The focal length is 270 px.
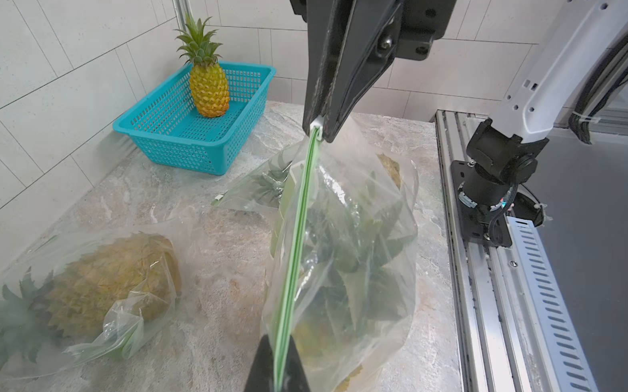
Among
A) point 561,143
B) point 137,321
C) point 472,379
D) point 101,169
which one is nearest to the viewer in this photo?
point 137,321

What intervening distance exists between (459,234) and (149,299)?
47.5 centimetres

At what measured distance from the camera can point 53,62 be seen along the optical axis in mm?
418

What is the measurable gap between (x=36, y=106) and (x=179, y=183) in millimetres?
265

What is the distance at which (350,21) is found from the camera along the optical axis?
14.4cm

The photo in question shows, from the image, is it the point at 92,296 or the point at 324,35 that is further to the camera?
the point at 92,296

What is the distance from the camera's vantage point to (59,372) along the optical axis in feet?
0.999

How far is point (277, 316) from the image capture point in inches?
3.21

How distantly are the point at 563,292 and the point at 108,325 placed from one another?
59.2 cm

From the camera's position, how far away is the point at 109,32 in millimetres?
507

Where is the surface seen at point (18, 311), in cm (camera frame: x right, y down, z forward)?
(-35.7, 13.0, 28.1)

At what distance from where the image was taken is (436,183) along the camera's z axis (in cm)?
57.8

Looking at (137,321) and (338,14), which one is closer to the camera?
(338,14)

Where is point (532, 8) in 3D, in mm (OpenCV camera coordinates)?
(441, -362, 606)

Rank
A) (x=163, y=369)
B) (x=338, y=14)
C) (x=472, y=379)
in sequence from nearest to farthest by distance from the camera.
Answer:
(x=338, y=14)
(x=163, y=369)
(x=472, y=379)

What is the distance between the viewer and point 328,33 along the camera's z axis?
5.96 inches

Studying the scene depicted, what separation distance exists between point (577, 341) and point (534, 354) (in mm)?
62

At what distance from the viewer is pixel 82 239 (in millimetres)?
430

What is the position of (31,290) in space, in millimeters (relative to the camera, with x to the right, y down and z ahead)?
(-351, 110, 291)

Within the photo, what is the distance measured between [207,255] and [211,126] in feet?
1.214

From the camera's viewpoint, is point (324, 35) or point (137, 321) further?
point (137, 321)

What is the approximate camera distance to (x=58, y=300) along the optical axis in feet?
0.923

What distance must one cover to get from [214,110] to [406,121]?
502 mm
